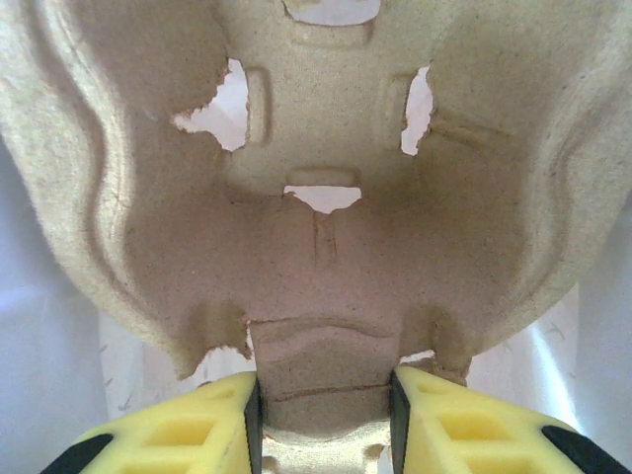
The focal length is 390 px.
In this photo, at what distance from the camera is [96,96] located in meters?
0.06

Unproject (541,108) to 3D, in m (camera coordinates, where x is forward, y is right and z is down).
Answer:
(0.073, 0.043, -0.025)

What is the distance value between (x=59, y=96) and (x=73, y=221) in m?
0.02

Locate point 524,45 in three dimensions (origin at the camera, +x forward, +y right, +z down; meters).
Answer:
(0.071, 0.039, -0.036)

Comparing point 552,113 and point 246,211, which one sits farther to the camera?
point 246,211

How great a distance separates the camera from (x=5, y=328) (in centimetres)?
22.5

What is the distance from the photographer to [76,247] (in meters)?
0.07

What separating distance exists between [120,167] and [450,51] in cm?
7.0

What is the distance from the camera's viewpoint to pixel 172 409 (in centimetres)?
7.2

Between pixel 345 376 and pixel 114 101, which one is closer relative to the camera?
pixel 114 101

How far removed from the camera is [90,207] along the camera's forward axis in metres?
0.07

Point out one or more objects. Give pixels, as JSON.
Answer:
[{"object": "brown moulded-pulp cup carrier", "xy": [326, 197]}]

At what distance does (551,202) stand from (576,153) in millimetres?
10

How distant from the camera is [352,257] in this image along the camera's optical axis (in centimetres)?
10.2

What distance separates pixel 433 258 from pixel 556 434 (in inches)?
1.88

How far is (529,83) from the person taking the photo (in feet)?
0.24

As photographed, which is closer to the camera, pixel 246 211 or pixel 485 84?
pixel 485 84

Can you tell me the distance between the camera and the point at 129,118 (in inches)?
2.72
